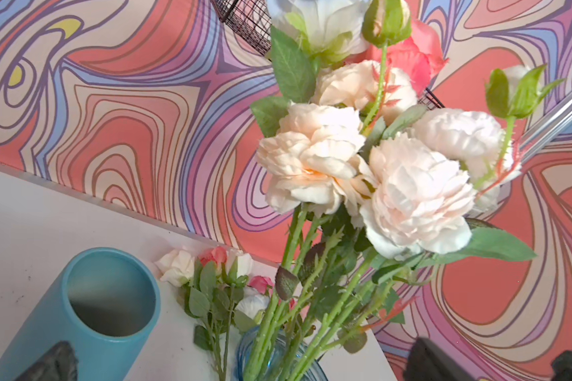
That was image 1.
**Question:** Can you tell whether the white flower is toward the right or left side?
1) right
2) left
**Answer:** 1

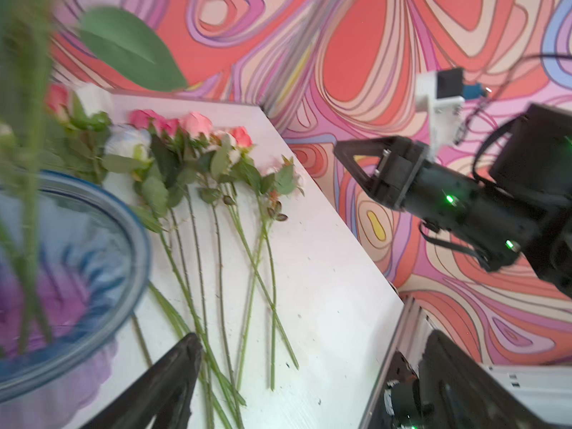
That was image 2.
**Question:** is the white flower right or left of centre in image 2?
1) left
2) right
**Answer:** 1

